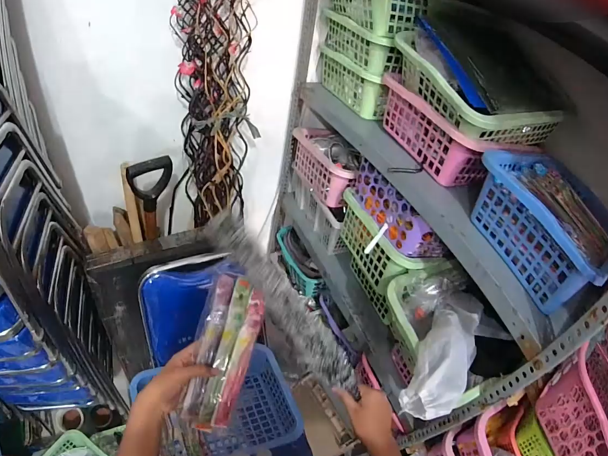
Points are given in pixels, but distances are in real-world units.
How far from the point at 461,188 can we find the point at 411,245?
0.18 metres

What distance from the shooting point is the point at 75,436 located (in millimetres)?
795

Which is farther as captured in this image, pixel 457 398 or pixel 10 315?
pixel 457 398

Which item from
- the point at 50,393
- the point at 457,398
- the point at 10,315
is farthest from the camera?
the point at 50,393

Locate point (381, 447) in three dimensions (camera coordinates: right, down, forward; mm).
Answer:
(138, 332, 431)

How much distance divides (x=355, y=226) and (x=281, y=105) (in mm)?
497

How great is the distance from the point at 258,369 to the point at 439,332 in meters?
0.62

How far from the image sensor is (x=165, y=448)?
0.69 meters

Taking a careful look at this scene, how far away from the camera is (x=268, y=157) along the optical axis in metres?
1.23

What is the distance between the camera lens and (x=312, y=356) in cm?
48.0

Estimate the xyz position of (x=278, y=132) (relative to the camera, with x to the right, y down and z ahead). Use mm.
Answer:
(-83, -339, 1151)

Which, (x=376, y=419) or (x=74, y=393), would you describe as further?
(x=74, y=393)

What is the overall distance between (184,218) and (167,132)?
0.33 m

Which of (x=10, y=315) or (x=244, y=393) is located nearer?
(x=10, y=315)

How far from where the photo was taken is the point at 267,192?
131.9cm

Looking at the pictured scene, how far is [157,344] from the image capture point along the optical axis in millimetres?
823

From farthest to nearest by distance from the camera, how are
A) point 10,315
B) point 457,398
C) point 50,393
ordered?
1. point 50,393
2. point 457,398
3. point 10,315

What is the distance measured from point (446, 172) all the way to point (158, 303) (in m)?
0.77

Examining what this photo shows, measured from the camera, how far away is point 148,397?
37.5cm

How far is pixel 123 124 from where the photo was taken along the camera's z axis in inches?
34.84

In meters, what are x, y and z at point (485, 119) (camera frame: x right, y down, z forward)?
(0.332, -0.193, 0.515)

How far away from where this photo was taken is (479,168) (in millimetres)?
668

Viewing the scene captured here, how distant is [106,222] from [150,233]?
0.29 m
